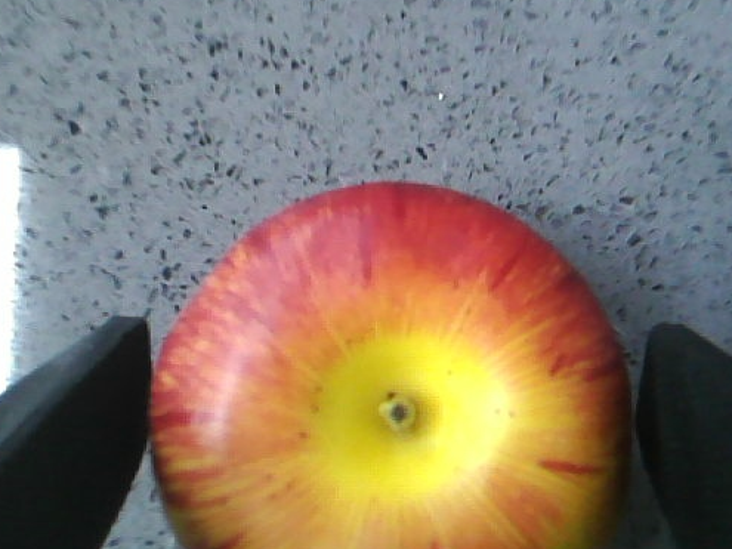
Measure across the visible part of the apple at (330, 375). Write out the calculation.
True span ≈ 6.5 cm
Edges: (154, 375), (626, 375)
Span in the image = 626 - 154 = 472 px
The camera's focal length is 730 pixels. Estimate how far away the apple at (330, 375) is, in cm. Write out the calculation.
Distance = focal length · true span / span in the image = 730 · 6.5 / 472 = 10.1 cm
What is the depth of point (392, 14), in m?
0.17
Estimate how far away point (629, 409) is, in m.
0.10
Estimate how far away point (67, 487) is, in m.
0.09
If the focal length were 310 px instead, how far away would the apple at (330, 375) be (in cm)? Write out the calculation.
Distance = focal length · true span / span in the image = 310 · 6.5 / 472 = 4.3 cm
